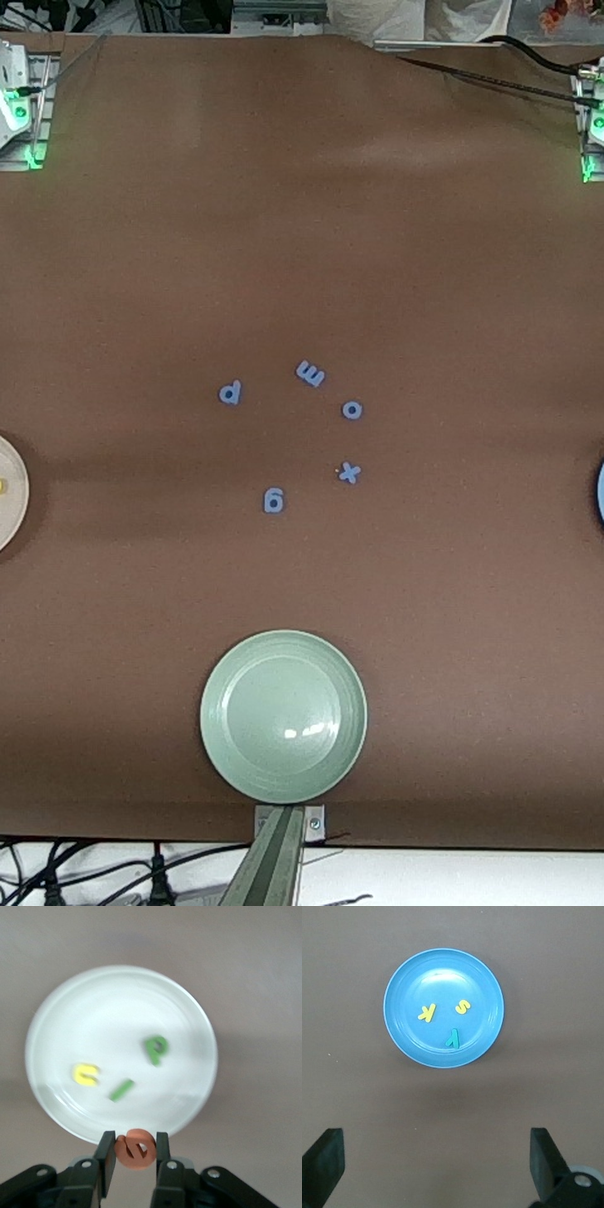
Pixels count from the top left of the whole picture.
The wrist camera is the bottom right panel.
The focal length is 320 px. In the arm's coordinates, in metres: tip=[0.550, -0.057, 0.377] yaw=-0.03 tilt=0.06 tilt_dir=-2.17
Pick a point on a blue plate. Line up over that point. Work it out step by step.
Blue plate: at (438, 975)
Spot straight below the gripper: (458, 1022)
Error right in the picture: about -0.031 m
Error up in the picture: about 0.079 m
Picture right, in the arm's axes = (cos(yaw), sin(yaw)) = (cos(-0.03), sin(-0.03)) = (1.000, -0.030)
Picture up, in the arm's axes = (-sin(yaw), cos(yaw)) = (0.030, 1.000)
Move = error right * picture right + error up * picture up = -0.031 * (1.000, -0.030) + 0.079 * (0.030, 1.000) = (-0.029, 0.080) m
Goal = tip + move = (0.550, -0.057) + (-0.029, 0.080) = (0.521, 0.023) m
Length of the move = sqrt((-0.029)^2 + 0.080^2) = 0.085 m
Already lined up (within 0.02 m)? 0.085 >= 0.02, so no
